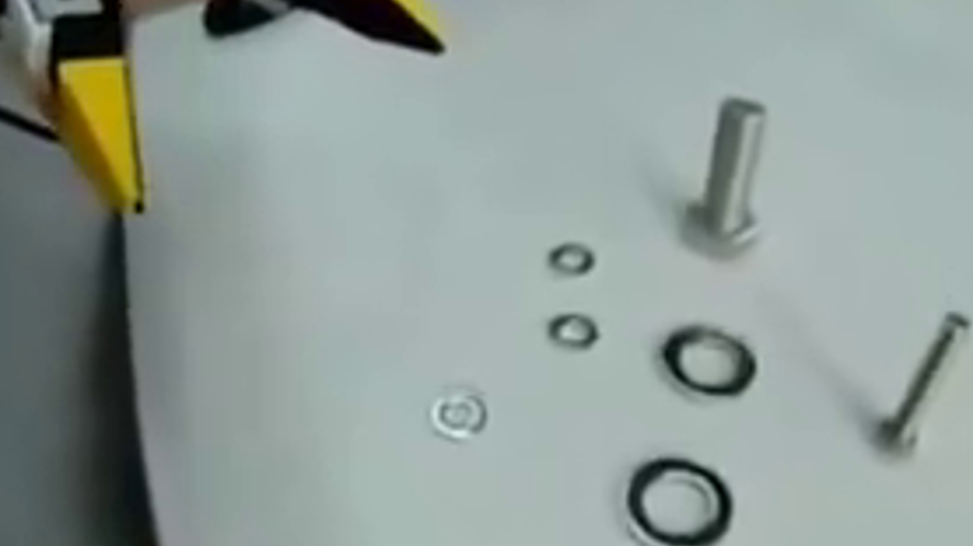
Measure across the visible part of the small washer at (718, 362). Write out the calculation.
Actual size ~ 3.4 cm
Edges: (663, 362), (754, 362)
Size in pixels = 754 - 663 = 91 px
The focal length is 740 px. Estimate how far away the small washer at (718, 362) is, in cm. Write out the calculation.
Depth = focal length * actual size / size in pixels = 740 * 3.4 / 91 = 27.6 cm
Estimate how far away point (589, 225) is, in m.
0.325
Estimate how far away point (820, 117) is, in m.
0.424
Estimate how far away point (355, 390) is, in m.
0.249
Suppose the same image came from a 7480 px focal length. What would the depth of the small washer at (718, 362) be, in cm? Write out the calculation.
Depth = focal length * actual size / size in pixels = 7480 * 3.4 / 91 = 279.5 cm
